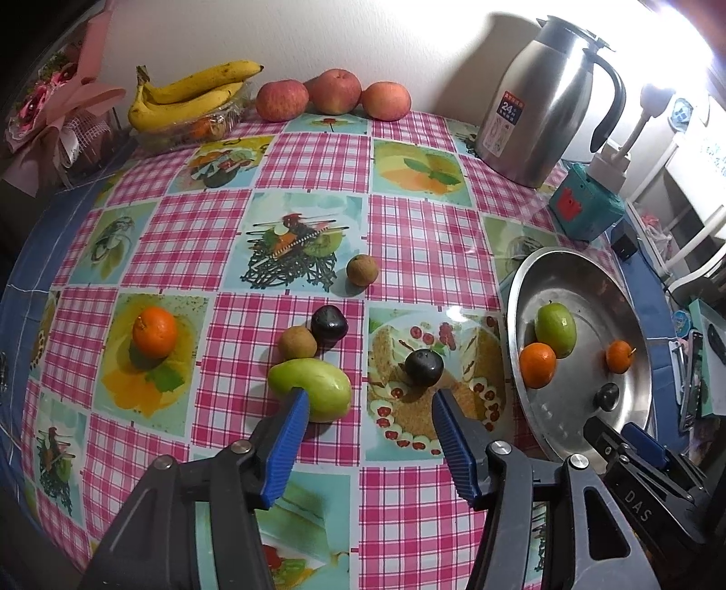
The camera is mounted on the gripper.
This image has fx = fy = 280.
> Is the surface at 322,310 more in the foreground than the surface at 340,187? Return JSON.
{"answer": true}
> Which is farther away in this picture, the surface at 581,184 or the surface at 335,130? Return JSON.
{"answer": "surface at 335,130"}
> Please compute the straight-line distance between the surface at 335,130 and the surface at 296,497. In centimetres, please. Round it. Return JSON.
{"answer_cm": 40}
